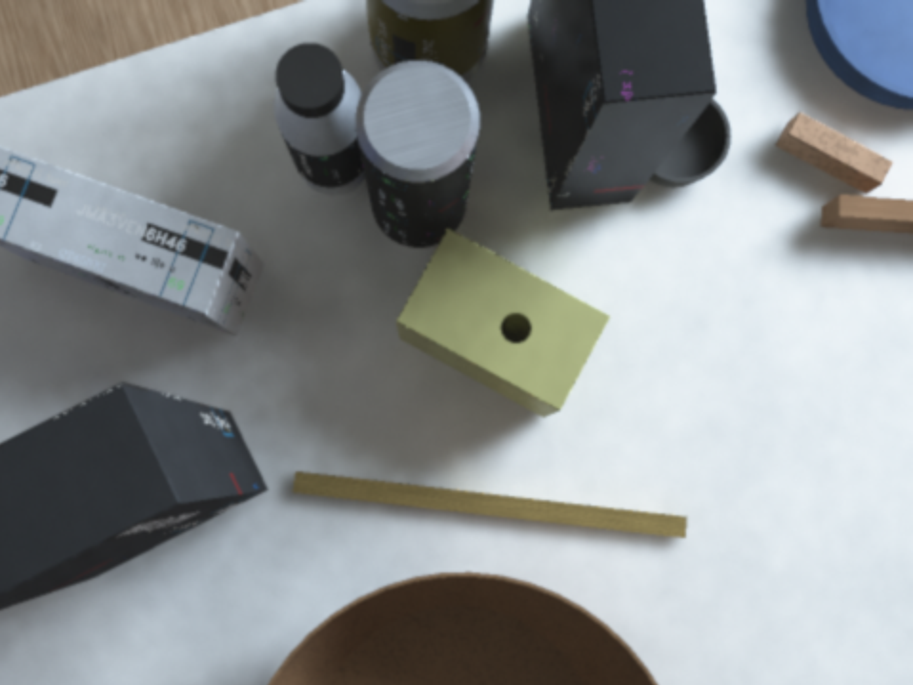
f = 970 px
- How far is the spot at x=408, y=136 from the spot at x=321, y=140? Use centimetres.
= 6.6
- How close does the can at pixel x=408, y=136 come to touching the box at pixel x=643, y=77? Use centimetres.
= 4.6
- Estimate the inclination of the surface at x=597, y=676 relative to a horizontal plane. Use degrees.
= 67
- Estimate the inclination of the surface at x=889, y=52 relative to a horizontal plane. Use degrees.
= 0
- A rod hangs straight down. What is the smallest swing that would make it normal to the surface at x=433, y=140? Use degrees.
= 0
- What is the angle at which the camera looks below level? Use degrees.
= 83
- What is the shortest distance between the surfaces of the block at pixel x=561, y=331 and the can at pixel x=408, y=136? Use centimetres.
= 0.7
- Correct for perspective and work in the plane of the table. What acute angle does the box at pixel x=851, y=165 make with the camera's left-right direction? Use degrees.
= 29
